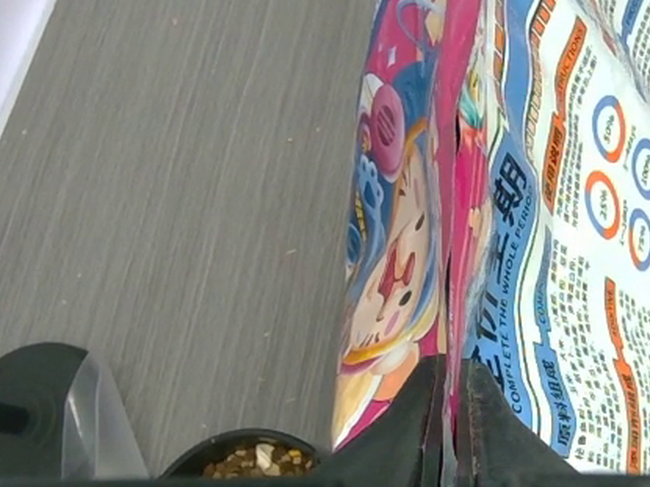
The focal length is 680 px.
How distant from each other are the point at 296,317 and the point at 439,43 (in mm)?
298

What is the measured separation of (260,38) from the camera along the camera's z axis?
564 millimetres

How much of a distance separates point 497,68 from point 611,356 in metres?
0.10

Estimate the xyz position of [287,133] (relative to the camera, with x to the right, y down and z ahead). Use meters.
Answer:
(-0.025, -0.080, 0.519)

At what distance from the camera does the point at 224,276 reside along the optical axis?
0.49 m

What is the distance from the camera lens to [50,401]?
471mm

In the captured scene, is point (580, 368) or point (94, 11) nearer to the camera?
point (580, 368)

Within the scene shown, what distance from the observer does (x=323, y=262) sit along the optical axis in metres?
0.47

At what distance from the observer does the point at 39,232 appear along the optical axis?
557 millimetres

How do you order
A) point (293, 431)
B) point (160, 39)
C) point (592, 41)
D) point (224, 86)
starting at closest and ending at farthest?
point (592, 41) < point (293, 431) < point (224, 86) < point (160, 39)

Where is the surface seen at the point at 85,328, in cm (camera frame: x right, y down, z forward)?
(-16.3, 6.0, 50.8)

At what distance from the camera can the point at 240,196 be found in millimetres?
511

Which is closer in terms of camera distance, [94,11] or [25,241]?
[25,241]

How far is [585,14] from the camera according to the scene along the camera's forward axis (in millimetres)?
220

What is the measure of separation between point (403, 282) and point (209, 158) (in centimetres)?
38.0

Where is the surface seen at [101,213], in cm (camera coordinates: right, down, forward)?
(-16.1, -2.0, 54.4)

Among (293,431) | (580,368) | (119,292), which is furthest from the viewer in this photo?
(119,292)

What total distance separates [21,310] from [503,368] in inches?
17.88

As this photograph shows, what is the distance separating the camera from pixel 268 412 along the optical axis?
0.44 metres

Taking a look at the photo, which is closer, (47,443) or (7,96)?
(47,443)

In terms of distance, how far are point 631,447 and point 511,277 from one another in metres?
0.07

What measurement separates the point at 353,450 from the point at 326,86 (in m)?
0.46

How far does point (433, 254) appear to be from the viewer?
0.16 meters
